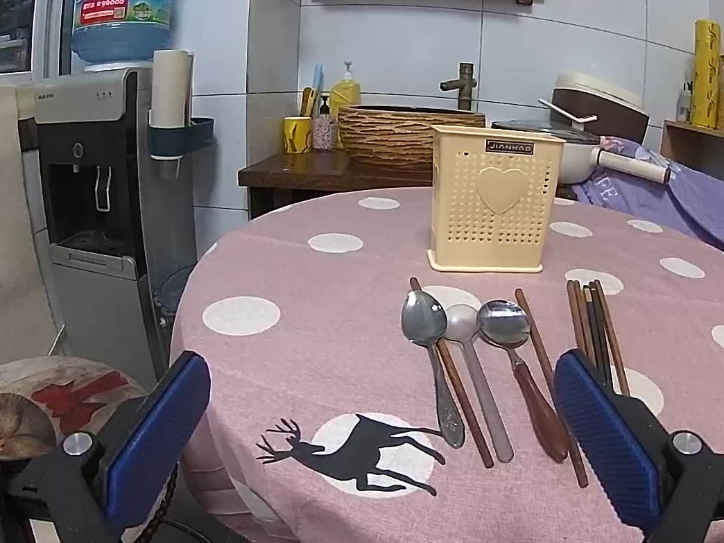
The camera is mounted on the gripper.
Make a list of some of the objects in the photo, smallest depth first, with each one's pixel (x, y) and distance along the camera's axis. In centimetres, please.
metal spoon: [503, 323], 33.2 cm
metal spoon: [424, 321], 33.5 cm
metal spoon: [462, 327], 34.0 cm
cream plastic utensil holder: [494, 190], 43.8 cm
black water dispenser: [118, 189], 79.3 cm
white pan: [582, 152], 88.5 cm
yellow cup: [297, 131], 120.5 cm

